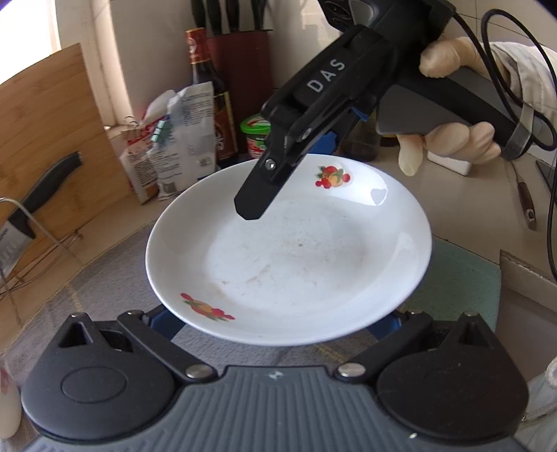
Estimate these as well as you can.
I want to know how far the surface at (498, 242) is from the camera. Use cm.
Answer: 24.1 centimetres.
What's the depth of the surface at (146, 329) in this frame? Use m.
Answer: About 0.080 metres from the camera.
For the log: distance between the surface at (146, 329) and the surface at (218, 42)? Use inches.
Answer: Around 14.9 inches, point to point.
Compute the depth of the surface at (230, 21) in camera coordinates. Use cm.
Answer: Roughly 33.4 centimetres from the viewpoint.
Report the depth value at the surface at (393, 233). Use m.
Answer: Around 0.146 metres.
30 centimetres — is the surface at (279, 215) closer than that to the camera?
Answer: Yep.
